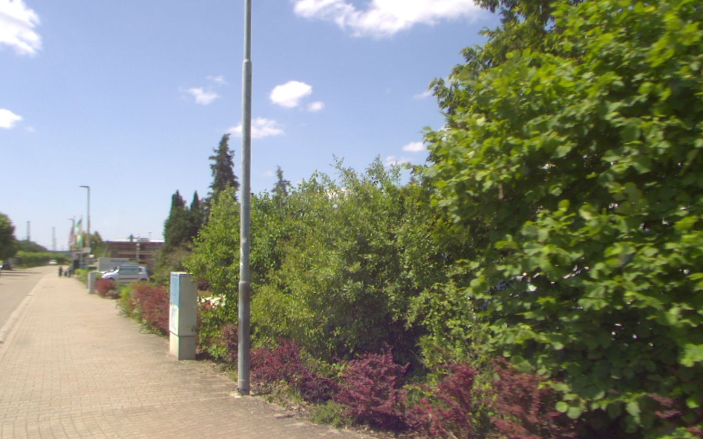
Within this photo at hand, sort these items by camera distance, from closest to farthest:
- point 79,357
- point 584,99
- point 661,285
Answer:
point 661,285 → point 584,99 → point 79,357

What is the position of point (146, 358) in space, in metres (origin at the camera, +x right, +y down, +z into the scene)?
(-3.33, 2.17, 8.93)

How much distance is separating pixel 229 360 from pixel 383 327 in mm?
2984

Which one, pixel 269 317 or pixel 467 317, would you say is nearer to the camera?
pixel 467 317

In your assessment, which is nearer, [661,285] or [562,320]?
[661,285]

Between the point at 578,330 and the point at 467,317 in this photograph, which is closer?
the point at 578,330

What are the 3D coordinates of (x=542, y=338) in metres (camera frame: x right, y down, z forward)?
(1.47, 0.89, 4.50)

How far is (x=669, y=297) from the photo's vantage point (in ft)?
12.6

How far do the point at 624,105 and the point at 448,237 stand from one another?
218 centimetres

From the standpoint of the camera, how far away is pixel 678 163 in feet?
12.3

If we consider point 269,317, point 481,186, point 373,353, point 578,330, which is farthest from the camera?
point 269,317

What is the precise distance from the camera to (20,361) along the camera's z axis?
8504 millimetres

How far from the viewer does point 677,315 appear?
141 inches

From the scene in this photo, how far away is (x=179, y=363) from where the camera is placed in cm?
870

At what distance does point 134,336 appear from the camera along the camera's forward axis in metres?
11.8

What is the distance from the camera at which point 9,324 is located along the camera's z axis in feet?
46.1

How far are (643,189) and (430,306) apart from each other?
2220 millimetres

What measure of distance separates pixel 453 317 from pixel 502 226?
60.6 inches

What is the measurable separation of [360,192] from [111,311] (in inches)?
569

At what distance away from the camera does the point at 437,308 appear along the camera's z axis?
563 cm

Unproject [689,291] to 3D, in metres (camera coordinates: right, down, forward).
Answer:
(2.07, 0.44, 3.66)

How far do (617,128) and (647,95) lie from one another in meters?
0.25

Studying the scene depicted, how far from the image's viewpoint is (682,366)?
3974 mm
